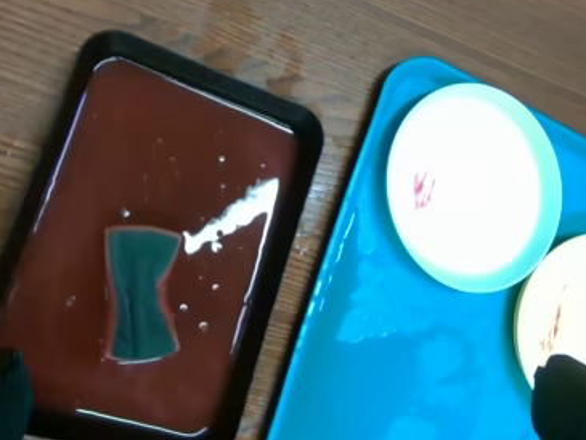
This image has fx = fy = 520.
how much further forward from fingertips to the dark red tray located at (56, 207)

257mm.

Side of the dark red tray located at (56, 207) with respect to the end effector: left or right?

Left.

